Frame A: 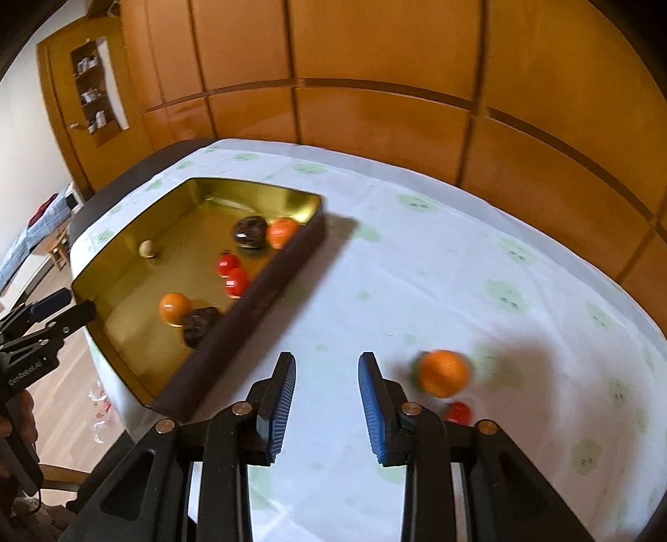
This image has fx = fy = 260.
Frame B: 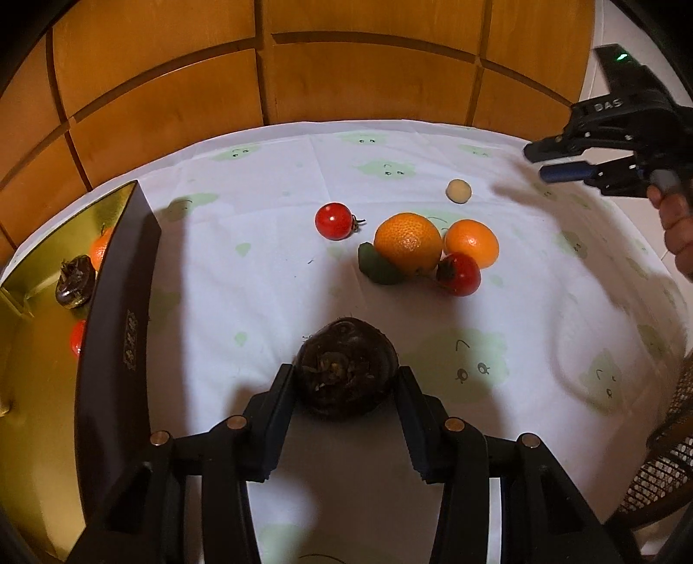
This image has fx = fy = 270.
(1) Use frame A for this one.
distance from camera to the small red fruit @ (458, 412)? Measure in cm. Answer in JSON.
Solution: {"result_cm": 16.2}
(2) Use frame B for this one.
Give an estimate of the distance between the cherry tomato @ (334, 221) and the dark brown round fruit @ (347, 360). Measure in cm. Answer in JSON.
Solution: {"result_cm": 10.3}
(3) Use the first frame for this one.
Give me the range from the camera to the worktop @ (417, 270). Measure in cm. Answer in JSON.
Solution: {"result_cm": 28.4}
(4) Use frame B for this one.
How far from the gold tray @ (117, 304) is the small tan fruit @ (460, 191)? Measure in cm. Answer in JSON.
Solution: {"result_cm": 27.9}
